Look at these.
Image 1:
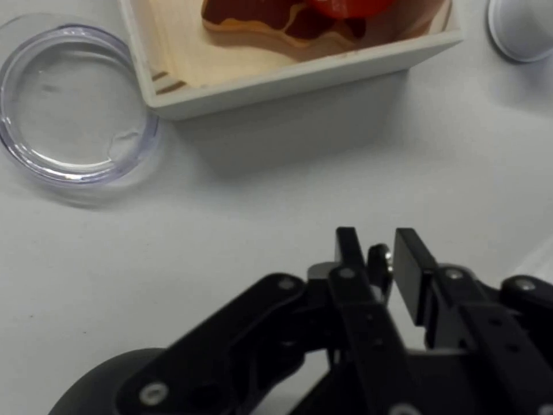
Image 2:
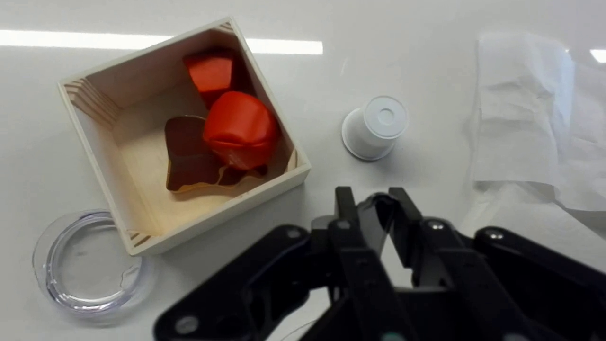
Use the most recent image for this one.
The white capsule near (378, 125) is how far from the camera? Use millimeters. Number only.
271

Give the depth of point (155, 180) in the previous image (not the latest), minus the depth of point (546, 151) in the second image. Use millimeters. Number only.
-71

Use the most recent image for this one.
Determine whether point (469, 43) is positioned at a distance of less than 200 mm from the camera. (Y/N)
N

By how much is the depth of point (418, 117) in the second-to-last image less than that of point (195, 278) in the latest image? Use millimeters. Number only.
44

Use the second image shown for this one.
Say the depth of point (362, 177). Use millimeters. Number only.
310

